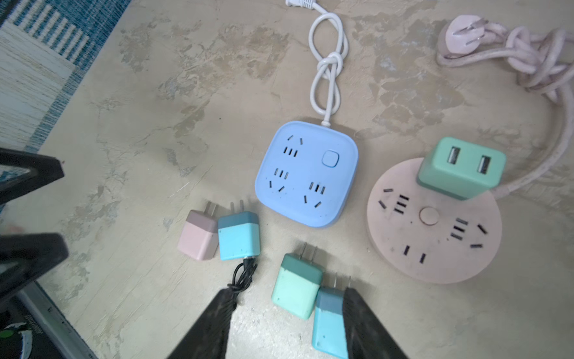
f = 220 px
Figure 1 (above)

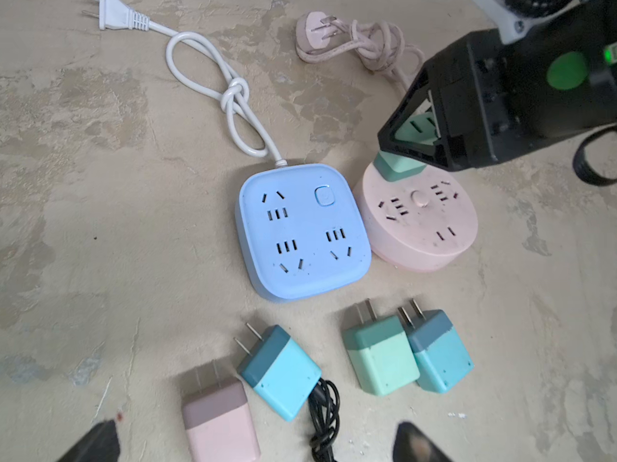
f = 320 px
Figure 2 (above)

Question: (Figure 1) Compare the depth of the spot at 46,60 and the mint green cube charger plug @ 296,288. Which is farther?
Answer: spot at 46,60

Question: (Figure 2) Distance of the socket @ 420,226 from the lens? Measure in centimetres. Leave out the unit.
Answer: 29.5

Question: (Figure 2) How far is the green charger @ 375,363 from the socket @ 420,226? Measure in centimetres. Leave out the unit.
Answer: 11.5

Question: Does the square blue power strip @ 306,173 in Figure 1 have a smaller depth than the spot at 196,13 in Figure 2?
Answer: Yes.

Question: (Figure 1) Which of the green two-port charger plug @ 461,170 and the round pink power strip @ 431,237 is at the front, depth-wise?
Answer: green two-port charger plug

